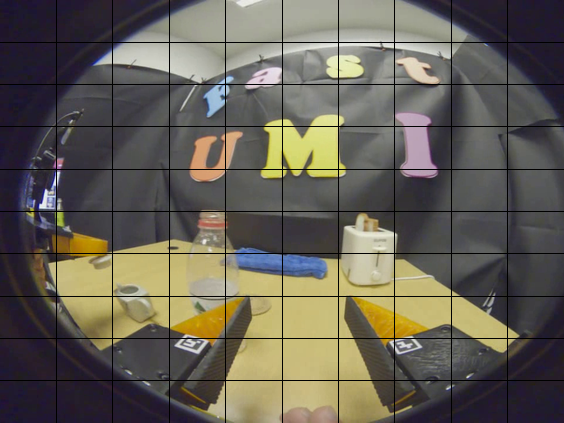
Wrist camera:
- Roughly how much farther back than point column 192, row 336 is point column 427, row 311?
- 17.4 cm
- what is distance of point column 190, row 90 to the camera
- 120.8 cm
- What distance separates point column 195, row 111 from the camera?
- 110.3 cm
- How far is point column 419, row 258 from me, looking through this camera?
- 54.4 cm
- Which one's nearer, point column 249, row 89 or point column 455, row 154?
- point column 455, row 154
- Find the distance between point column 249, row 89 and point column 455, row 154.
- 113.8 cm
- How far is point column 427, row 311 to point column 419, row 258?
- 37.1 cm
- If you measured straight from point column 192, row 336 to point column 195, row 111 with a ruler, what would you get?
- 150.1 cm
